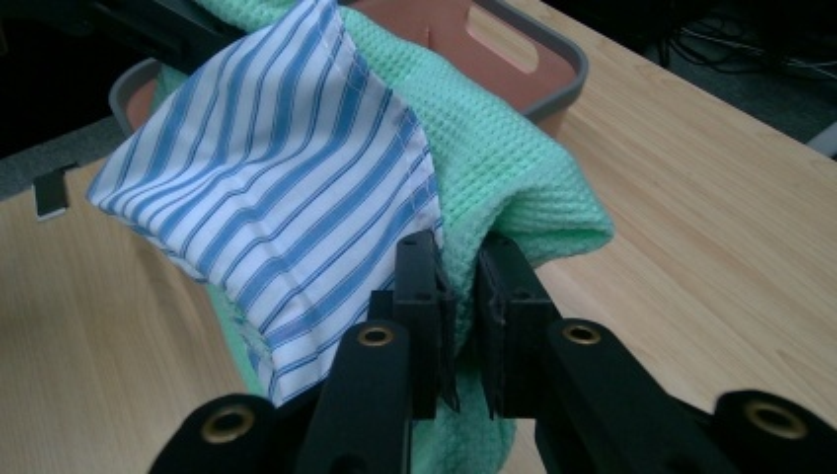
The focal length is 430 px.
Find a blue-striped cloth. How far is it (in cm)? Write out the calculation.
Location: (271, 182)
Endpoints: (200, 278), (397, 99)
Span in pixels = sqrt((397 - 200)**2 + (278 - 99)**2) = 266 px
True span ~ 6.2 cm
Depth = focal length * true span / span in pixels = 430 * 6.2 / 266 = 10.0 cm
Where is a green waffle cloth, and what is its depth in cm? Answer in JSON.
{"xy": [516, 192], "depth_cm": 8.6}
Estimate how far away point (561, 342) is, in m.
0.07
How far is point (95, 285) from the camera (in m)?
0.30
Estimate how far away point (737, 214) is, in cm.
31.5
